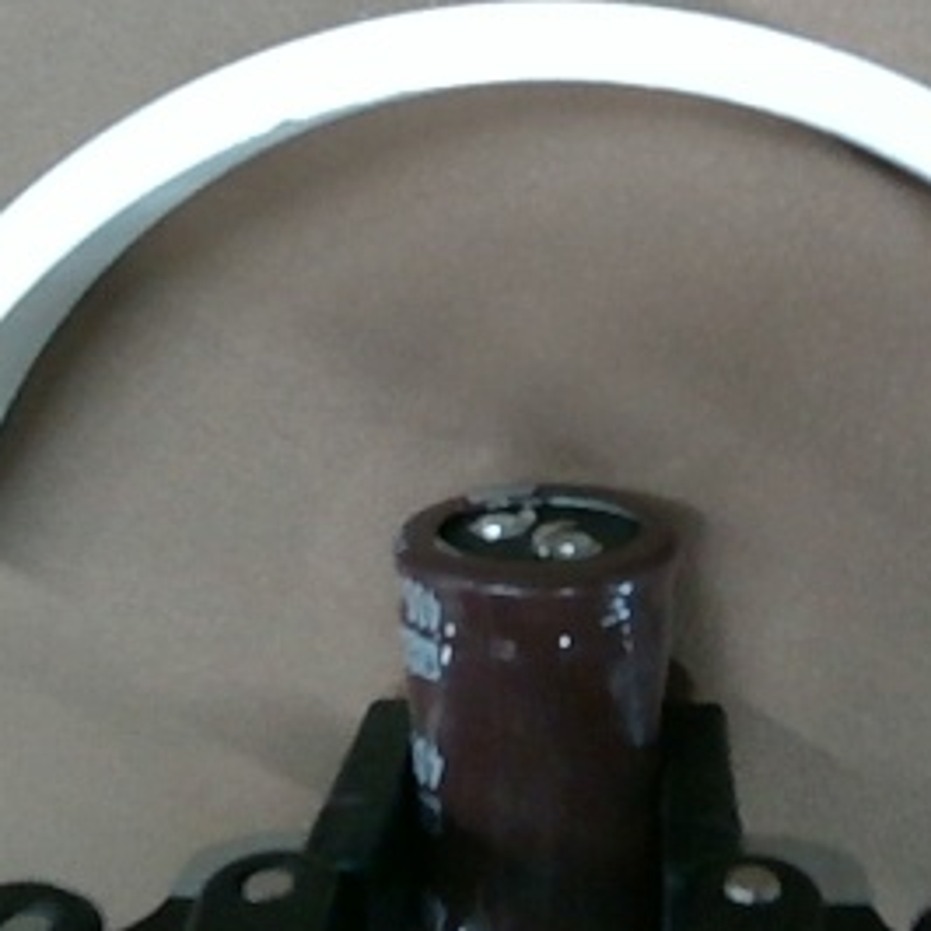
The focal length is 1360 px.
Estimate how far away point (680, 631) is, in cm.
16.0
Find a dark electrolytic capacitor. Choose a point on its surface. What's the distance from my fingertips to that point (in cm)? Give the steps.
Where the fingertips would meet: at (542, 828), depth ≈ 16.4 cm
Dark electrolytic capacitor: at (533, 614), depth ≈ 13.1 cm
Ahead = object depth − fingertip depth = 13.1 − 16.4 = -3.3 cm
Right of the fingertips ≈ 0.1 cm
Down from the fingertips ≈ -3.3 cm
Total distance = √(ahead² + right² + down²) = √((-3.3)² + 0.1² + (-3.3)²) = 4.7 cm
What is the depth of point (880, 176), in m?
0.149
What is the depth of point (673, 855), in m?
0.127
